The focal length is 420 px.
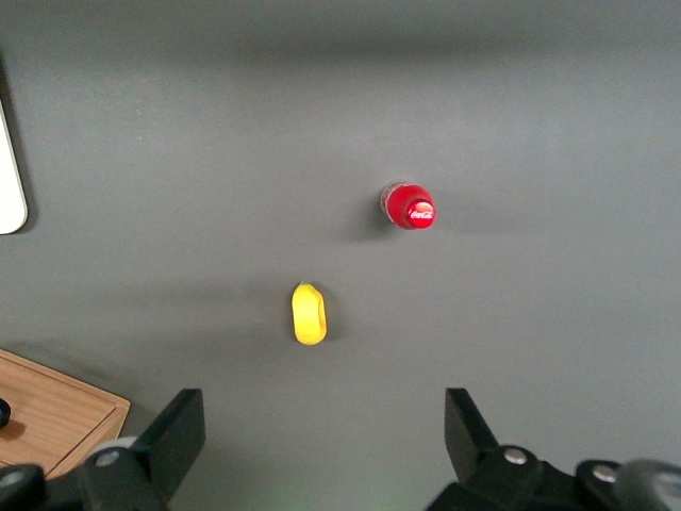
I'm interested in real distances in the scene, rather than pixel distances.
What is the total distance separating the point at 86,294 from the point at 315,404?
1.182ft

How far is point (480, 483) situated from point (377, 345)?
1.748 ft

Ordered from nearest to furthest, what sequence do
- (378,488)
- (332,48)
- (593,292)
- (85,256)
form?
(332,48), (85,256), (593,292), (378,488)

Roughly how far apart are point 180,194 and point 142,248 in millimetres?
93

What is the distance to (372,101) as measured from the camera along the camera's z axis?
0.549 meters

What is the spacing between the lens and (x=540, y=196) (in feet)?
1.906

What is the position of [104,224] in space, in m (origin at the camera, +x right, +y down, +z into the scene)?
(-0.325, -0.038, 0.569)

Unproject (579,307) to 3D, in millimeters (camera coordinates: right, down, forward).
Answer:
(341, 80, 623)

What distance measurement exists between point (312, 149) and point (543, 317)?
16.24 inches

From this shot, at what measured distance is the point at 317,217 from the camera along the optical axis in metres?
0.576

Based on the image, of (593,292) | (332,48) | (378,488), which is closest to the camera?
(332,48)

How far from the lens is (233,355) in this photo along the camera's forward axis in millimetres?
618

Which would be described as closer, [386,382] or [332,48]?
[332,48]

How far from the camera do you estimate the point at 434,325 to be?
619 mm

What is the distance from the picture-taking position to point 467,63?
0.542 metres

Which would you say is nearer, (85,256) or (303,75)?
(303,75)

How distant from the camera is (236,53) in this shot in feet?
1.731

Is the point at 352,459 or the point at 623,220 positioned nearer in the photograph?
the point at 623,220

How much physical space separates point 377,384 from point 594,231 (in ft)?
1.250

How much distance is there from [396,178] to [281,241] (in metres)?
0.178

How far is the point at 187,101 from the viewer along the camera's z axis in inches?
21.22

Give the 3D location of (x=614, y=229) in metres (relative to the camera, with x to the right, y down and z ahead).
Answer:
(0.377, -0.032, 0.599)

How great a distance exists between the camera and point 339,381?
63.2 centimetres
